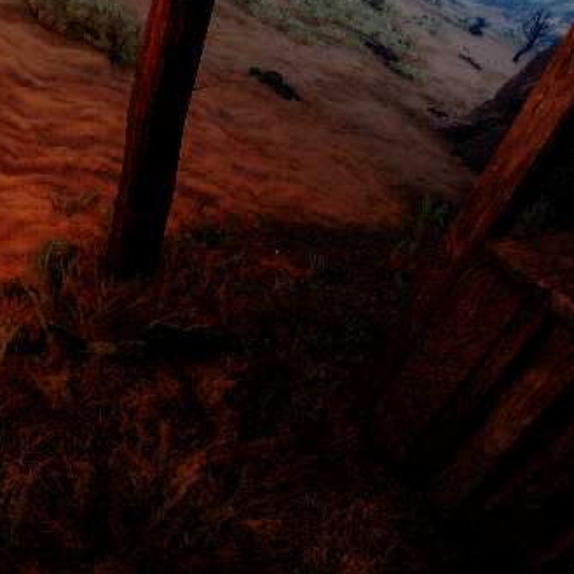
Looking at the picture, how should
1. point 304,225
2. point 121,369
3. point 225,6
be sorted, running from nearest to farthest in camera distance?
1. point 121,369
2. point 304,225
3. point 225,6

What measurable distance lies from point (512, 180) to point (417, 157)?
468 centimetres

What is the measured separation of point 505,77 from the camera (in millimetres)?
16394

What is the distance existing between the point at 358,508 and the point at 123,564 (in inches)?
30.1

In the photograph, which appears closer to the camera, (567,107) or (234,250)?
(567,107)

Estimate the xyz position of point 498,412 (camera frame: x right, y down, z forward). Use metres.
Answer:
(0.73, 0.44, 1.85)

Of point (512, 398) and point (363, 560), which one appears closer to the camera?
point (363, 560)

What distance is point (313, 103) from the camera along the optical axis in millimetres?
6387

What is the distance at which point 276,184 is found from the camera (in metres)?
4.18

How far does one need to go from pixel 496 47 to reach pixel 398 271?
2451 cm

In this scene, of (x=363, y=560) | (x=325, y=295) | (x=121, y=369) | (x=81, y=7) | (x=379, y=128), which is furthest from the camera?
(x=379, y=128)

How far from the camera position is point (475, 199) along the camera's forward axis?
1.89 metres

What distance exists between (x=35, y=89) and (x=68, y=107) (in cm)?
25

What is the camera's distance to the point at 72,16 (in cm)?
513

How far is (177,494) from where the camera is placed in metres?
1.41

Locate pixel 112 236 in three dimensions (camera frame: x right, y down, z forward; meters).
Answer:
(-0.74, -0.20, 2.51)

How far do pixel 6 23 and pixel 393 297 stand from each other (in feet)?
12.0

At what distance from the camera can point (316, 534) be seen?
1.54m

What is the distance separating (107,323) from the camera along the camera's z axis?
2.02m

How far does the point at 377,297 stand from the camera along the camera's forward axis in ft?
11.1

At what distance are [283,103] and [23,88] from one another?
271 centimetres

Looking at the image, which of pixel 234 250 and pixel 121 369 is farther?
pixel 234 250

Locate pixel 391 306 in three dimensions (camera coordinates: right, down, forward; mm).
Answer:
(620, 127, 3262)
